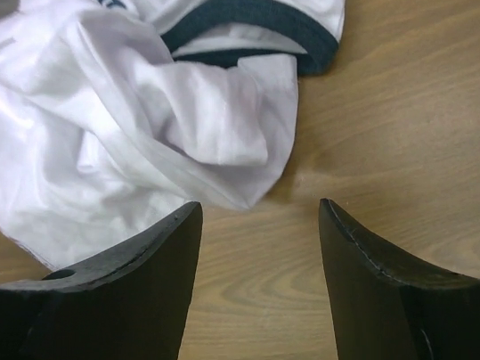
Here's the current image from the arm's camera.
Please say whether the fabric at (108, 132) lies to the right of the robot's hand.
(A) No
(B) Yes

A

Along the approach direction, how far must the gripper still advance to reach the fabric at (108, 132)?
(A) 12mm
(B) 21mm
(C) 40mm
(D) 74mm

C

